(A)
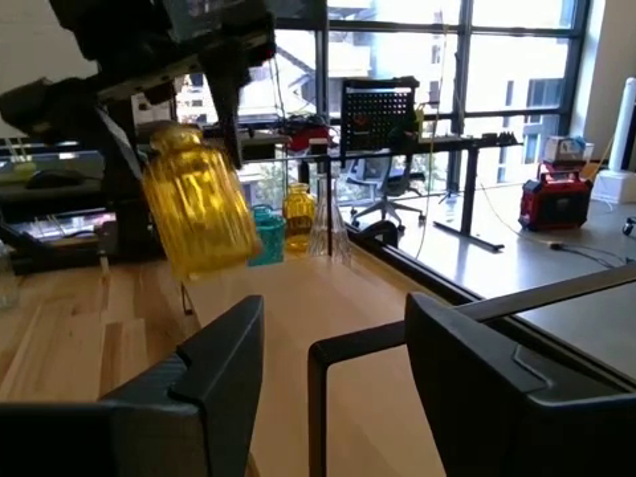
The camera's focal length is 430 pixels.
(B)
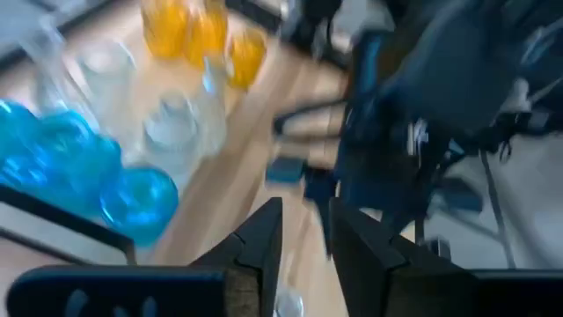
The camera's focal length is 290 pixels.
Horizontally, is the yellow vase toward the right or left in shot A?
left

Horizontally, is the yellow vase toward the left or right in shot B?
left

